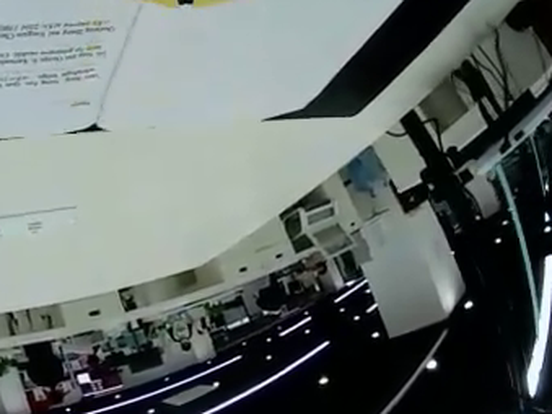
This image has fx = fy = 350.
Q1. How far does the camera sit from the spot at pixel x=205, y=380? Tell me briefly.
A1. 5.51 metres from the camera.

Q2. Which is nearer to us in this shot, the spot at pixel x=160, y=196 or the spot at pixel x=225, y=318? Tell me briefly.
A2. The spot at pixel x=160, y=196, by the look of it.

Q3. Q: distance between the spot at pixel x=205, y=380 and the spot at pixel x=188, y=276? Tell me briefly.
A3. My estimate is 3.61 metres.

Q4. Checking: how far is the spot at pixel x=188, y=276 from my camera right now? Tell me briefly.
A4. It's 2.93 metres away.

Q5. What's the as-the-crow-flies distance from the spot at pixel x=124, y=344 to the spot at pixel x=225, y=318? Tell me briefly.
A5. About 1.72 metres.

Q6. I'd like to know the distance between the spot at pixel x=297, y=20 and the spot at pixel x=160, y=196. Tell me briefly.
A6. approx 0.23 metres

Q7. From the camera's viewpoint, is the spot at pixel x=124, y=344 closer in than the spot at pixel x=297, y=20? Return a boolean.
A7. False

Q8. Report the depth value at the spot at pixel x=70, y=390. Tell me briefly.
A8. Its depth is about 4.86 metres.

